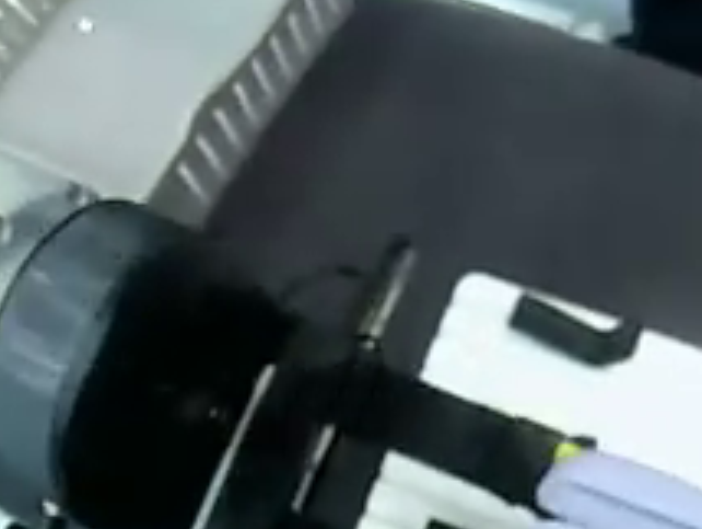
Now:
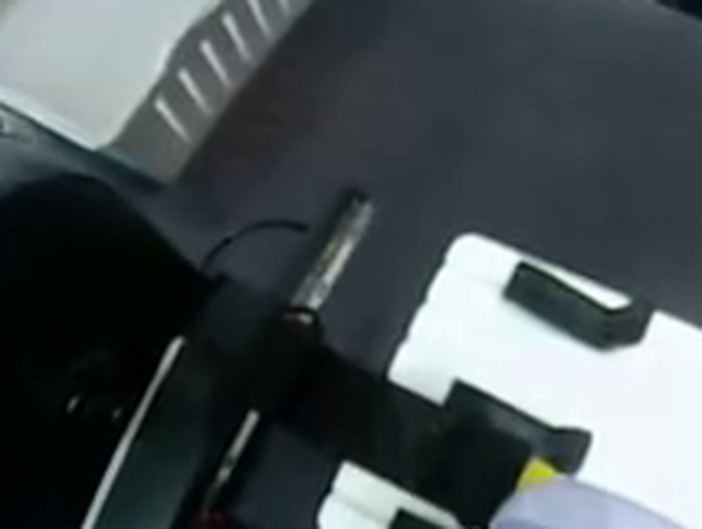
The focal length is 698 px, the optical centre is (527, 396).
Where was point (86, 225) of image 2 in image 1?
[213, 270]
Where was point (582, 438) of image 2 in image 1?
[589, 444]
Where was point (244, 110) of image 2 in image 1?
[254, 168]
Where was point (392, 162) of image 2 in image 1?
[397, 211]
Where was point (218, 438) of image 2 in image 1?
[311, 441]
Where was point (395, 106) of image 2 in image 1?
[396, 160]
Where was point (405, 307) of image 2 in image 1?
[423, 340]
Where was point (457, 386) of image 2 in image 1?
[475, 405]
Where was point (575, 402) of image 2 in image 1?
[579, 413]
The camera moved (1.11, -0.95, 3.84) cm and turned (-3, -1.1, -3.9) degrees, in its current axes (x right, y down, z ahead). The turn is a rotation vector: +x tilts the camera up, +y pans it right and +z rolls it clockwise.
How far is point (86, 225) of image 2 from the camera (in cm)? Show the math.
Same point in image 1: (213, 270)
Lens distortion: too large to triangulate
Estimated depth ≈ 9.4 cm
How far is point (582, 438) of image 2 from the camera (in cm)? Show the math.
Same point in image 1: (589, 444)
Lens distortion: small
Corrected for the turn = (589, 444) rotated by (3, 1.1, 3.9) degrees = (600, 412)
Disparity in y = 412 - 438 = -26 px
Pixels from centre = 412 - 396 = 16 px
Depth = (focal length · move down - pixels from centre · move ahead) / disparity = (698 · (-0.95) - 16 · 3.84) / (-26) = (-663.1 - 61.44) / (-26) = -724.54 / (-26) = 27.9 cm
